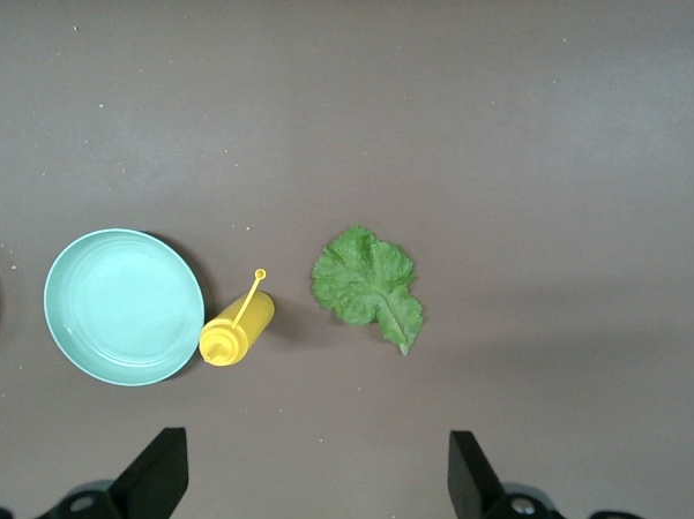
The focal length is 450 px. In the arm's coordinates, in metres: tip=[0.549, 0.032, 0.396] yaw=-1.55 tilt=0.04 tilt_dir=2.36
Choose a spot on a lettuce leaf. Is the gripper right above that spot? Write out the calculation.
Lettuce leaf: pixel (363, 273)
Spot straight below the gripper: (348, 282)
Gap right in the picture ≈ 0.018 m
Gap up in the picture ≈ 0.011 m
Picture right, in the arm's axes = (cos(yaw), sin(yaw)) = (cos(-1.55), sin(-1.55)) = (0.021, -1.000)
Picture up, in the arm's axes = (-sin(yaw), cos(yaw)) = (1.000, 0.021)
Move = gap right × picture right + gap up × picture up = 0.018 × (0.021, -1.000) + 0.011 × (1.000, 0.021) = (0.011, -0.018) m
New position = tip + move = (0.549, 0.032) + (0.011, -0.018) = (0.560, 0.014) m
Length of the move = √(0.011² + (-0.018)²) = 0.021 m
Lined up (within 0.02 m)? 0.021 ≥ 0.02, so no
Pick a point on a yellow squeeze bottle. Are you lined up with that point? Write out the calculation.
Yellow squeeze bottle: pixel (229, 335)
Spot straight below the gripper: (348, 282)
Gap right in the picture ≈ -0.108 m
Gap up in the picture ≈ -0.027 m
Picture right, in the arm's axes = (cos(yaw), sin(yaw)) = (cos(-1.55), sin(-1.55)) = (0.021, -1.000)
Picture up, in the arm's axes = (-sin(yaw), cos(yaw)) = (1.000, 0.021)
Move = gap right × picture right + gap up × picture up = -0.108 × (0.021, -1.000) + (-0.027) × (1.000, 0.021) = (-0.029, 0.107) m
New position = tip + move = (0.549, 0.032) + (-0.029, 0.107) = (0.520, 0.139) m
Length of the move = √((-0.029)² + 0.107²) = 0.111 m
Lined up (within 0.02 m)? 0.111 ≥ 0.02, so no
